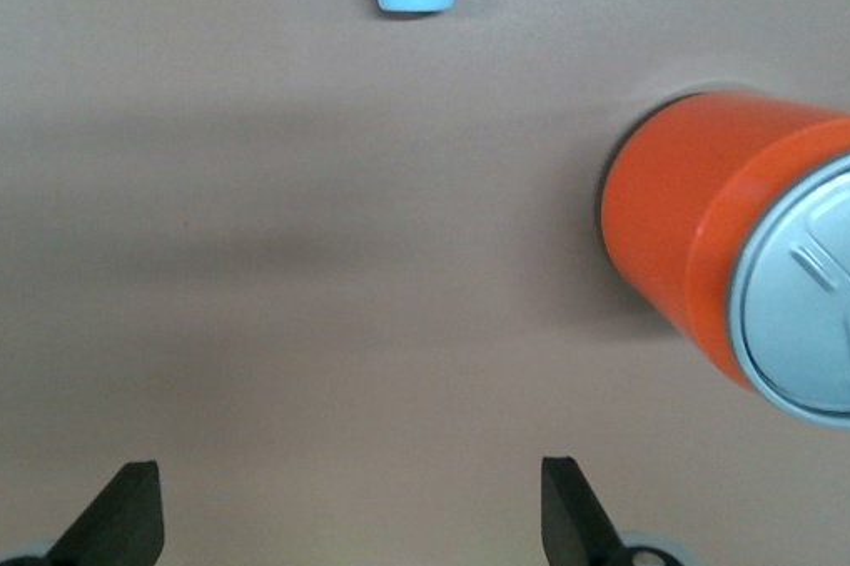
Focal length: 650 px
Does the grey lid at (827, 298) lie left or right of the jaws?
It's right for the grey lid at (827, 298).
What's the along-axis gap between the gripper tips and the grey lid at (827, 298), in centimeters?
I'd say 17.8 cm.
